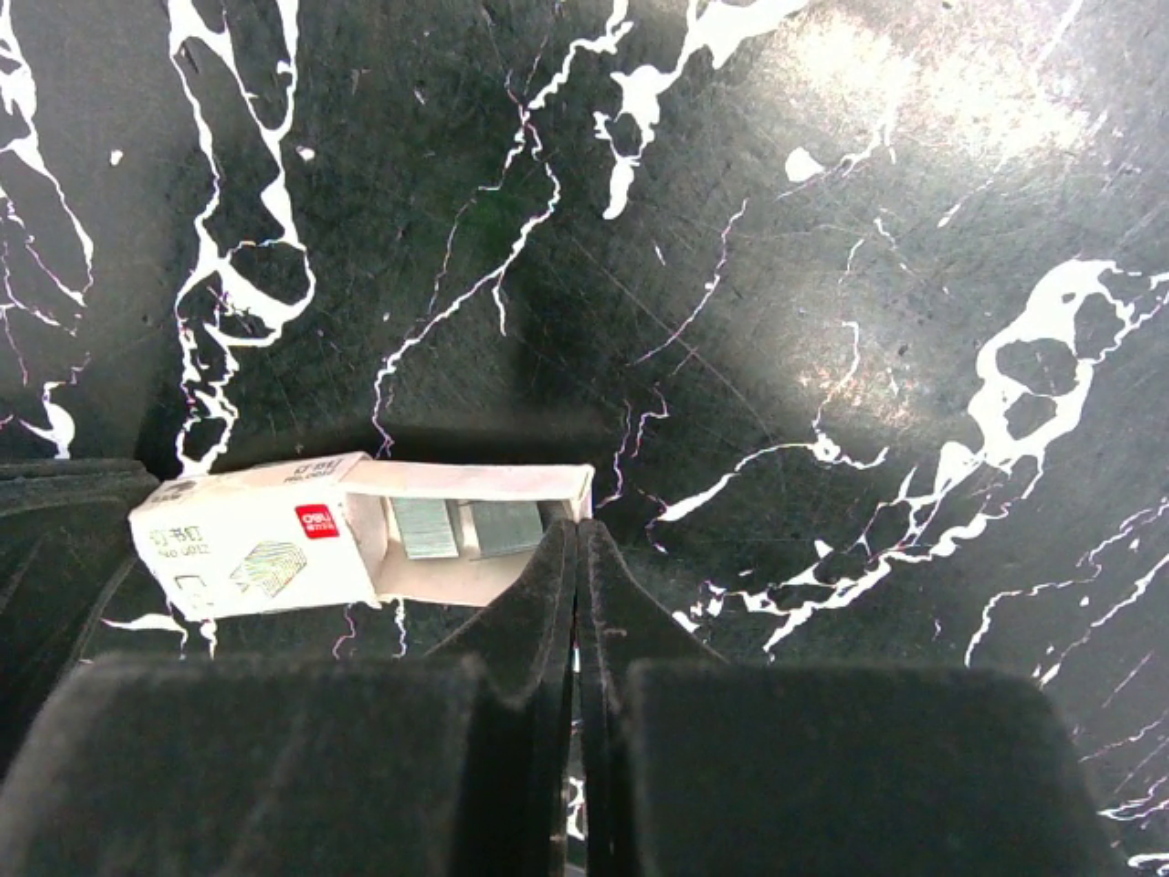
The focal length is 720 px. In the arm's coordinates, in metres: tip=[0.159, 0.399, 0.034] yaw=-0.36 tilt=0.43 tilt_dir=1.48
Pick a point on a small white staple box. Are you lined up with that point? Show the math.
Small white staple box: pixel (302, 534)
Spot straight below the gripper: (587, 501)
Offset right in the picture ≈ -0.059 m
Offset up in the picture ≈ -0.001 m
Picture right, in the arm's axes = (cos(yaw), sin(yaw)) = (cos(-0.36), sin(-0.36)) = (0.936, -0.352)
Picture up, in the arm's axes = (-sin(yaw), cos(yaw)) = (0.352, 0.936)
Move = offset right * picture right + offset up * picture up = -0.059 * (0.936, -0.352) + (-0.001) * (0.352, 0.936) = (-0.056, 0.020) m
Goal = tip + move = (0.159, 0.399) + (-0.056, 0.020) = (0.103, 0.419) m
Distance to move = sqrt((-0.056)^2 + 0.020^2) = 0.059 m
Lined up (within 0.02 m)? 0.059 >= 0.02, so no
